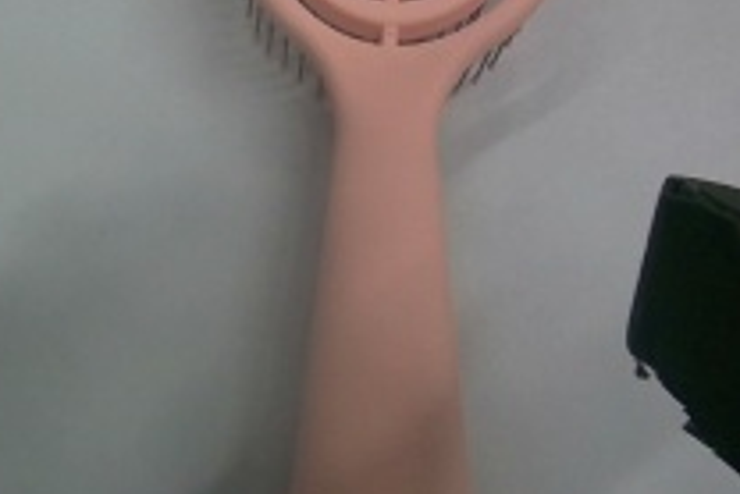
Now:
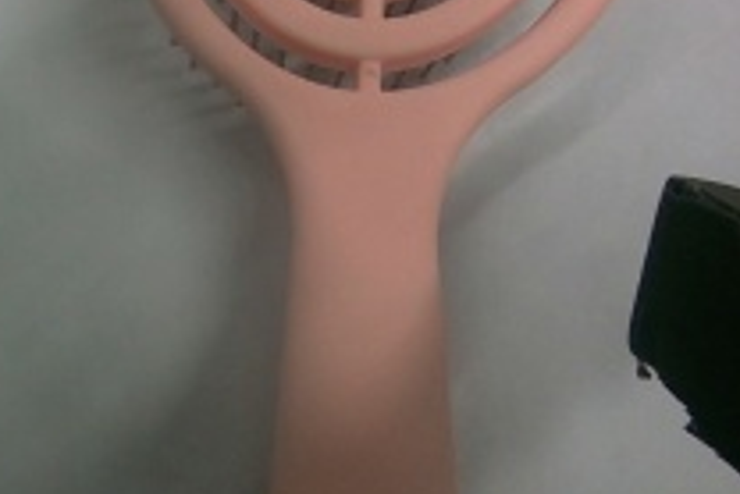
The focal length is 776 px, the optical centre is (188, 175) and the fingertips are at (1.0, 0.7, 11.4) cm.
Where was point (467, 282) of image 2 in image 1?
[468, 242]
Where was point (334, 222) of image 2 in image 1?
[363, 125]
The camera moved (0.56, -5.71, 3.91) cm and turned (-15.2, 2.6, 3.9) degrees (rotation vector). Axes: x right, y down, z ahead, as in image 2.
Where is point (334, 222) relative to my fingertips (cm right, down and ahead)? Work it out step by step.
Same point in image 1: (363, 125)
Lens distortion: small
Without the rotation = (363, 125) rotated by (15.2, -2.6, -3.9) degrees = (324, -100)
Parallax in y = -100 - 222 = -322 px
Pixels from centre = -100 - 175 = -275 px
Depth = (focal length * move down - pixels from centre * move ahead) / parallax = (776 * (-5.71) - (-275) * 3.91) / (-322) = (-4430.96 - (-1075.25)) / (-322) = -3355.71 / (-322) = 10.4 cm
Right of the camera = (x - centre x) * depth / focal length = (334 - 188) * 10.4 / 776 = 2.0 cm
Down from the camera = (y - centre y) * depth / focal length = (222 - 175) * 10.4 / 776 = 0.6 cm
Offset = (right, down, depth) - fingertips = (2.0, 0.6, 10.4) - (1.0, 0.7, 11.4) = (1.0, -0.1, -1.0) cm
Is that point where the fingertips would close? yes
